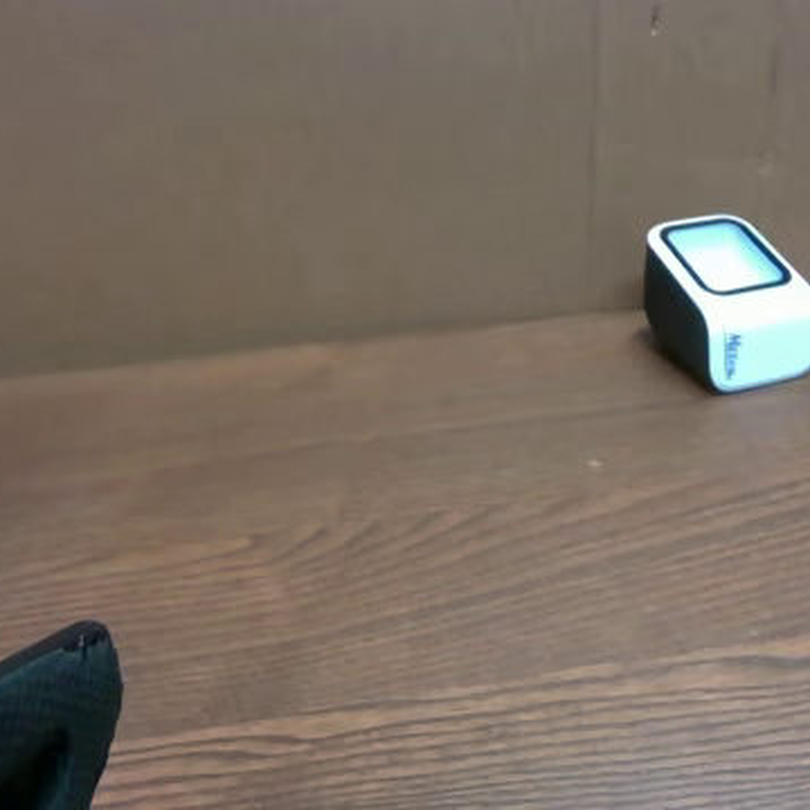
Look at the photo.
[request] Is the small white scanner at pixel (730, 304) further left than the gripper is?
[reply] Nope.
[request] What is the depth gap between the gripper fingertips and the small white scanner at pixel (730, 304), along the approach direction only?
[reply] Looks like 0.395 meters.
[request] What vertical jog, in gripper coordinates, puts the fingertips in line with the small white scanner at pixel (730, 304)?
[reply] It's 0.080 meters down in the gripper's frame.
